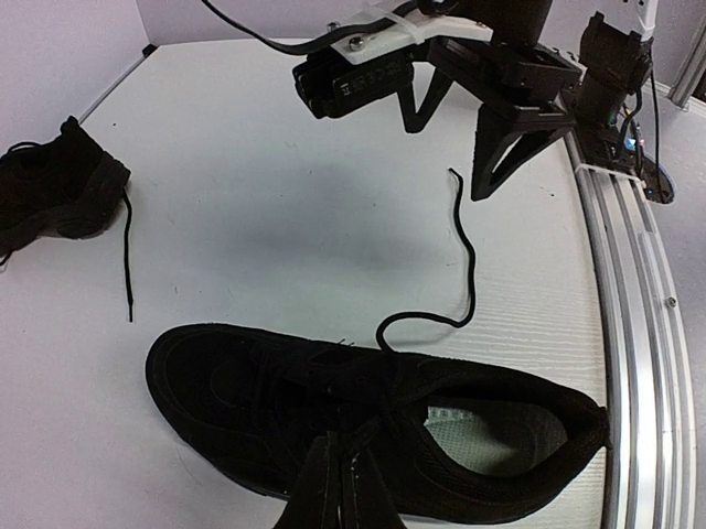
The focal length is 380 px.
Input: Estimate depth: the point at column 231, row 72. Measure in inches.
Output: 20.2
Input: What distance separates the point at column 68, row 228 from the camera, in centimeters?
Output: 33.0
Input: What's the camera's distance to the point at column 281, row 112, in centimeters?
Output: 44.1
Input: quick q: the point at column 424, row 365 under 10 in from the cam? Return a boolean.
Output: true
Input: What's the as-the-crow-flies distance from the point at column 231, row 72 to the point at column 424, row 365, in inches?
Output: 20.7
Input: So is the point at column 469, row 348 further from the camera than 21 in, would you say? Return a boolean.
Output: false
